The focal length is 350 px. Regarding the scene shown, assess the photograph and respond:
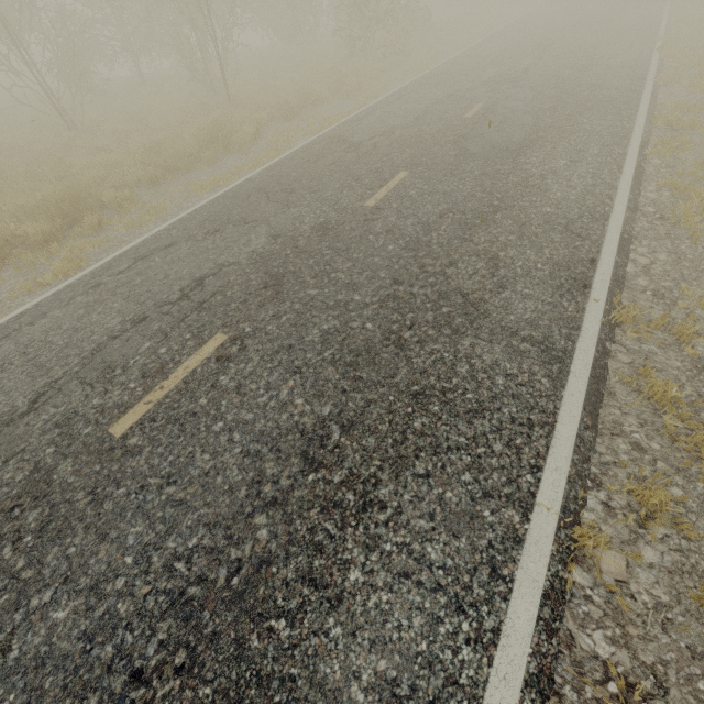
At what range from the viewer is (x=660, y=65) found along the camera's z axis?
10547 millimetres

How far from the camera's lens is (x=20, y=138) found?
524 inches

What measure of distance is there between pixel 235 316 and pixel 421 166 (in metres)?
4.99

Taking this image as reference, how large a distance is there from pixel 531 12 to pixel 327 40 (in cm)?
1261

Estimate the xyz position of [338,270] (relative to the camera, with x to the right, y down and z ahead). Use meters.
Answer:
(-0.19, -1.13, 4.85)

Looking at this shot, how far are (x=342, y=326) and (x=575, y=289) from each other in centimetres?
279

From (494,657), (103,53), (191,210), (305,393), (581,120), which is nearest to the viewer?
(494,657)

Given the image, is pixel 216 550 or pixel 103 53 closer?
pixel 216 550

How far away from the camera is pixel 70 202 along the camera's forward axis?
25.1ft

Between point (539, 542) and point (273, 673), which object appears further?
point (539, 542)

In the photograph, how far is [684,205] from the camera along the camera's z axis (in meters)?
5.33

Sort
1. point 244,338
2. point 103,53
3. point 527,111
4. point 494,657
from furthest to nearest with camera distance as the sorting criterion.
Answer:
point 103,53 > point 527,111 > point 244,338 > point 494,657

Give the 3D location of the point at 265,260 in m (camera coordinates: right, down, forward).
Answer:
(-1.29, -1.37, 5.26)

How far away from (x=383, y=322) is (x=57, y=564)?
3.50 meters

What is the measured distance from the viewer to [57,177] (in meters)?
9.67

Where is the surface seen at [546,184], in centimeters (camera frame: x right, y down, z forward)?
(329, -284, 596)

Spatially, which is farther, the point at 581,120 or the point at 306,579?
the point at 581,120

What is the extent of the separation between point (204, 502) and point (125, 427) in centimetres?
126

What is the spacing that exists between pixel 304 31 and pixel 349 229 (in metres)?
21.4

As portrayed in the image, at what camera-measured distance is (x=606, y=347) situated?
3652 mm

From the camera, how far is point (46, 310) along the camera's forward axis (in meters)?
5.20

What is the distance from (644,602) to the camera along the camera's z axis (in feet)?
7.54

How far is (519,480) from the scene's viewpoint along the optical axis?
109 inches
